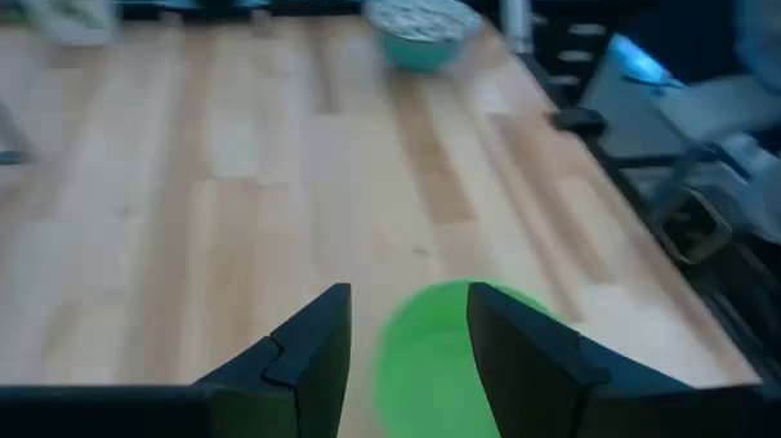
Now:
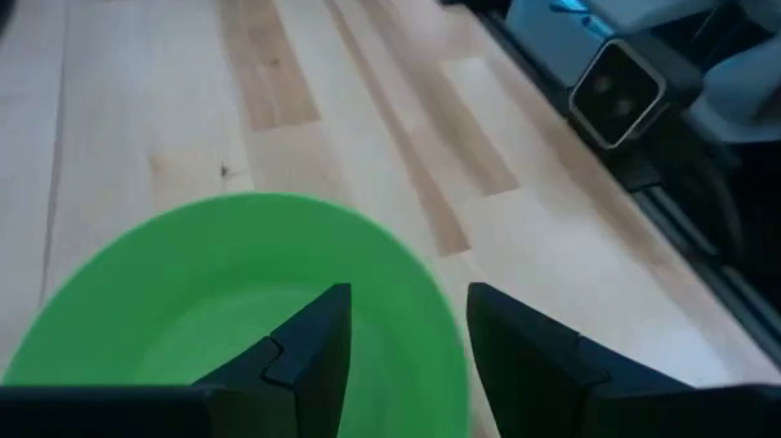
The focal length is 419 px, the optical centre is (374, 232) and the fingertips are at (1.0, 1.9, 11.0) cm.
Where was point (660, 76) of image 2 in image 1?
[724, 221]
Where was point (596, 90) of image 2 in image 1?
[677, 221]
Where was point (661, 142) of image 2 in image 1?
[725, 264]
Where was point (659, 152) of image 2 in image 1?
[722, 270]
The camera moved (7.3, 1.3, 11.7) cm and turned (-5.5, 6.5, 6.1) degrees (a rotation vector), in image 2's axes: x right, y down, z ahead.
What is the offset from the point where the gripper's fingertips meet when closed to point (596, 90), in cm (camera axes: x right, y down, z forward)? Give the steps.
In image 1: (677, 221)
Lens distortion: small
Without the rotation = (677, 221) rotated by (5.5, -6.5, -6.1) degrees = (608, 155)
Parallax in y = 155 - 90 = 65 px
Pixels from centre = 155 - 232 = -77 px
Depth = (focal length × move down - pixels from centre × move ahead) / parallax = (419 × 1.3 - (-77) × 11.7) / 65 = (544.7 - (-900.9)) / 65 = 1445.6 / 65 = 22.2 cm
Right of the camera ≈ 11.9 cm
Down from the camera ≈ -7.6 cm
From the fingertips = (right, down, depth) - fingertips = (11.9, -7.6, 22.2) - (1.0, 1.9, 11.0) = (10.9, -9.5, 11.2) cm
If I closed now, would that point be between the fingertips? no
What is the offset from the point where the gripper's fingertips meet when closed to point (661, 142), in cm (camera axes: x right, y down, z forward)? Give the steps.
In image 1: (725, 264)
Lens distortion: small
Without the rotation = (725, 264) rotated by (5.5, -6.5, -6.1) degrees = (651, 191)
Parallax in y = 191 - 142 = 49 px
Pixels from centre = 191 - 232 = -41 px
Depth = (focal length × move down - pixels from centre × move ahead) / parallax = (419 × 1.3 - (-41) × 11.7) / 49 = (544.7 - (-479.7)) / 49 = 1024.4 / 49 = 20.9 cm
Right of the camera ≈ 14.6 cm
Down from the camera ≈ -4.5 cm
From the fingertips = (right, down, depth) - fingertips = (14.6, -4.5, 20.9) - (1.0, 1.9, 11.0) = (13.6, -6.4, 9.9) cm
If I closed now, would that point be between the fingertips? no
